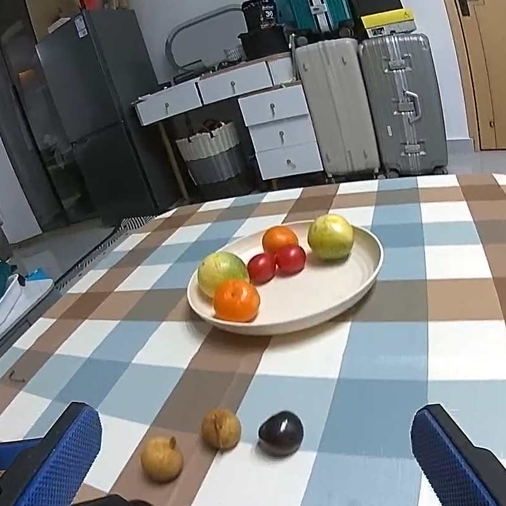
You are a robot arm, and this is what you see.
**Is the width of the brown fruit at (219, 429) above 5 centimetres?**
nope

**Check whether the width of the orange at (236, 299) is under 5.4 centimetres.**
yep

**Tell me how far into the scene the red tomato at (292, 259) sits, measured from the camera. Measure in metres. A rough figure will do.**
0.36 metres

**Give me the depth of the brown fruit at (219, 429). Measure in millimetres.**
213 millimetres

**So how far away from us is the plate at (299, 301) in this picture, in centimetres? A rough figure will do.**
33 centimetres

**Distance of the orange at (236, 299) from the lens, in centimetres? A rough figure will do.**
31 centimetres

